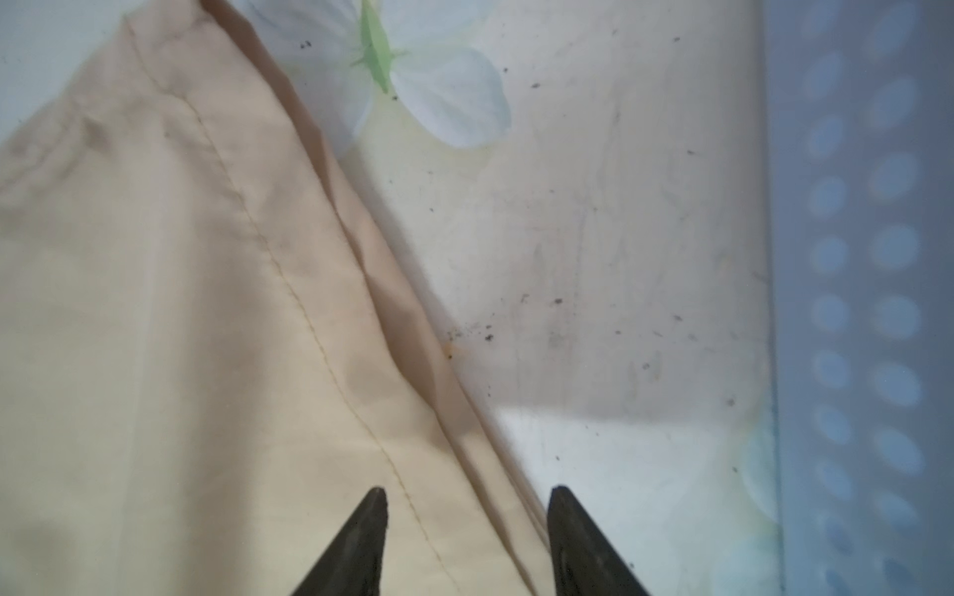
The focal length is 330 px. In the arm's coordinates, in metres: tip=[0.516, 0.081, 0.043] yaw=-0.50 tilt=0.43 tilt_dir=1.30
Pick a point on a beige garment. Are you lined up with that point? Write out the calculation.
Beige garment: pixel (213, 404)
Going straight down, the gripper lands at: (472, 458)
Error right in the image: about -0.087 m
Error up in the image: about 0.021 m
Image right, in the arm's axes = (cos(yaw), sin(yaw)) = (cos(-0.50), sin(-0.50)) = (0.878, -0.479)
Image up, in the arm's axes = (-sin(yaw), cos(yaw)) = (0.479, 0.878)
Move = error right * image right + error up * image up = -0.087 * (0.878, -0.479) + 0.021 * (0.479, 0.878) = (-0.066, 0.060) m
Goal = tip + move = (0.516, 0.081) + (-0.066, 0.060) = (0.450, 0.141) m
Distance to move = sqrt((-0.066)^2 + 0.060^2) = 0.089 m
Lined up (within 0.02 m)? 0.089 >= 0.02, so no
